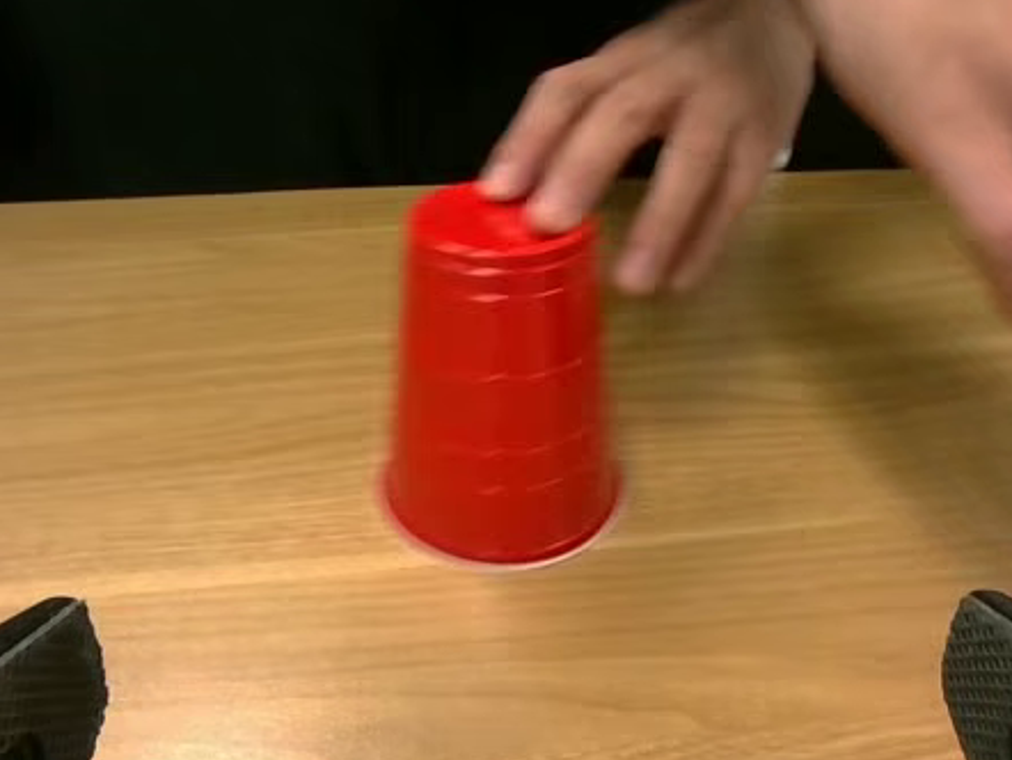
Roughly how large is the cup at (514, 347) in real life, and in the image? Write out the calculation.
Physical size ≈ 12.1 cm
Edge pixels: (495, 567), (526, 220)
Size in pixels = √((526 − 495)² + (567 − 220)²) = 348 px
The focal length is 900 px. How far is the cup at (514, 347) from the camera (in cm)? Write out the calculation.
Depth = focal length × physical size / size in pixels = 900 × 12.1 / 348 = 31.3 cm
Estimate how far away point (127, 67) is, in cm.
60.9
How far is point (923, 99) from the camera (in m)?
0.235
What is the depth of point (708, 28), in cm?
34.0
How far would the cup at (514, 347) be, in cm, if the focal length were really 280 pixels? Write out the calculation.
Depth = focal length × physical size / size in pixels = 280 × 12.1 / 348 = 9.7 cm
